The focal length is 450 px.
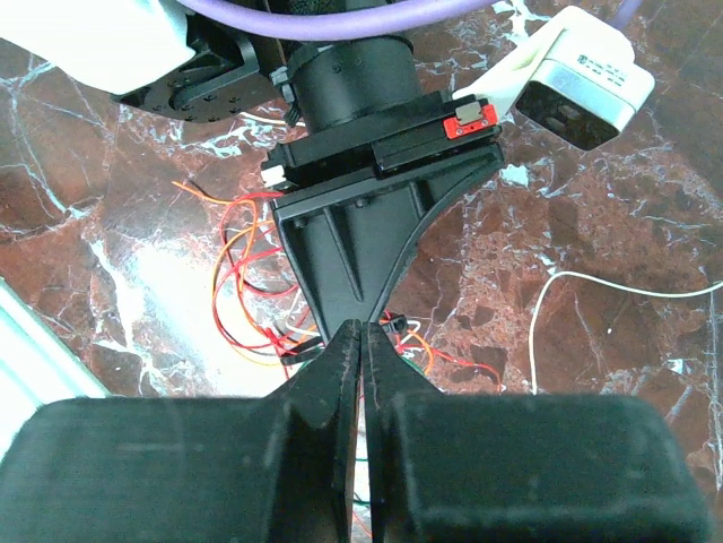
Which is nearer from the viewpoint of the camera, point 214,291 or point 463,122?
point 463,122

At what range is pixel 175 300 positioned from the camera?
0.323 metres

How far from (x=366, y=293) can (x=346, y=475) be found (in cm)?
15.4

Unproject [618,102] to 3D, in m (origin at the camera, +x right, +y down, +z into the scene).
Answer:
(0.097, -0.066, 0.168)

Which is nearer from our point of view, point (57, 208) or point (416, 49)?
point (416, 49)

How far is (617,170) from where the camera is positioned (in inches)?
11.64

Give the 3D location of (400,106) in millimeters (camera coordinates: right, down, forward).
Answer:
(14, -65, 171)

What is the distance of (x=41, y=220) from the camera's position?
32.6 centimetres

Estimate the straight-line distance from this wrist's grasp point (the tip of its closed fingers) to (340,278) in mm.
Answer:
60

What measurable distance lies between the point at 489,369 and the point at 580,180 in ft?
0.468

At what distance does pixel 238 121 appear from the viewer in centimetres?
31.2

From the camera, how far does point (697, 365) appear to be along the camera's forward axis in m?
0.300

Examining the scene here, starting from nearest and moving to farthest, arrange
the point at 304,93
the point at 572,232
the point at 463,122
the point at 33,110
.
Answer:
1. the point at 463,122
2. the point at 304,93
3. the point at 572,232
4. the point at 33,110

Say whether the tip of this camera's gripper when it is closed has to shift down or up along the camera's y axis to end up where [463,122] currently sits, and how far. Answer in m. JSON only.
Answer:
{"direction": "up", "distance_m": 0.076}

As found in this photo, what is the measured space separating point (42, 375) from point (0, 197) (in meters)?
0.136

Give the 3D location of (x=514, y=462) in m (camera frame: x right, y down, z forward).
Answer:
(0.010, 0.013, 0.031)

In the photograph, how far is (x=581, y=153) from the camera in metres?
0.297

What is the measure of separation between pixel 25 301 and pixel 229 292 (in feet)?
0.523

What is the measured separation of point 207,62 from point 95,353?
246 mm

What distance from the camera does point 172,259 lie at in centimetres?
32.1

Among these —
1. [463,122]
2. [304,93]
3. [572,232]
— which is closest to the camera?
[463,122]

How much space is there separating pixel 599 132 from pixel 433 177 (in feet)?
0.229

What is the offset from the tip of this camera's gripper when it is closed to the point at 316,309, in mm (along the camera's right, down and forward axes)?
(-17, -2, 59)

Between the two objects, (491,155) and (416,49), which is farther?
(416,49)

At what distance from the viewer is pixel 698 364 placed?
0.300 meters

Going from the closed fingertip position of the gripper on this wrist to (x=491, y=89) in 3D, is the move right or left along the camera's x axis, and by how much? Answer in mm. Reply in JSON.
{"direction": "right", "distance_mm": 55}

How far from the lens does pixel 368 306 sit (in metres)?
0.207
